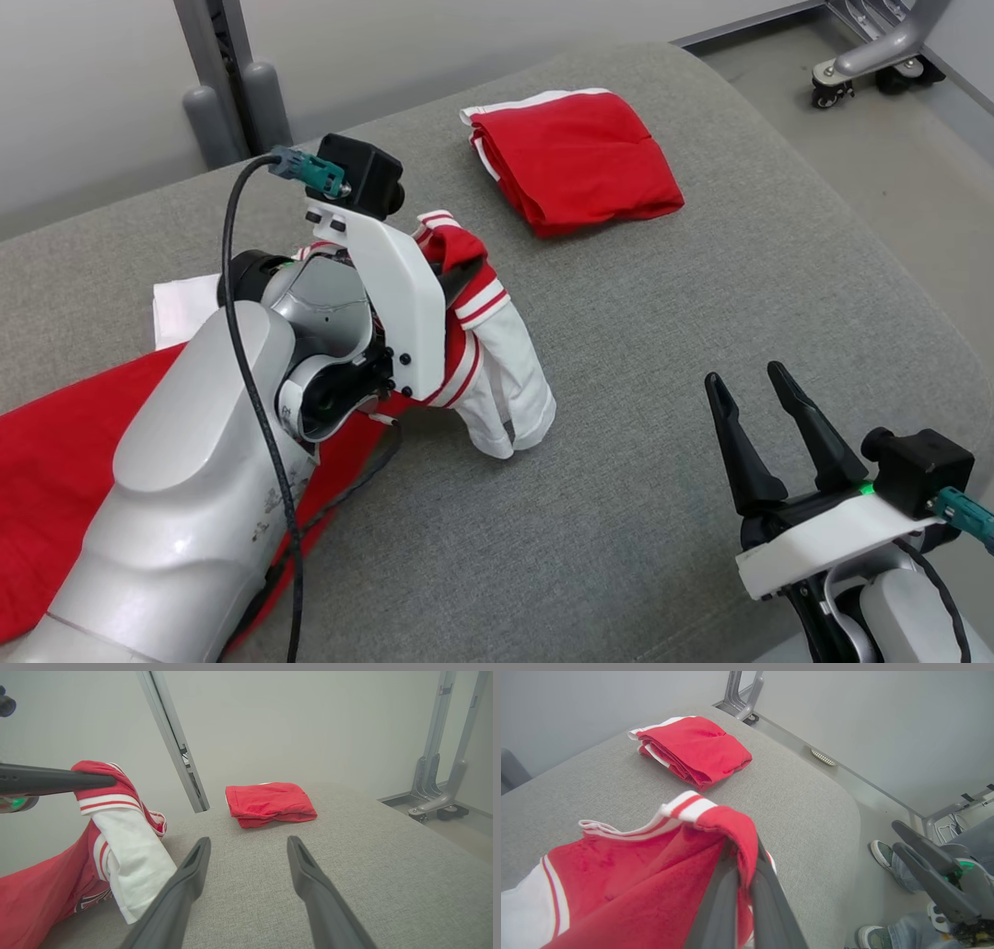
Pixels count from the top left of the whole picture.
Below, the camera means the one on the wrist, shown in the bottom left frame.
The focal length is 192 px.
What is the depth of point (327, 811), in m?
0.361
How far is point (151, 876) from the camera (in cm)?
18.0
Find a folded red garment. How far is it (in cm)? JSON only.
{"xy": [269, 804], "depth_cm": 33.6}
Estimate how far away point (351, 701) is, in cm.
69.1
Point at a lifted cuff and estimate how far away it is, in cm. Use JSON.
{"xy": [110, 798], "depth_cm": 18.1}
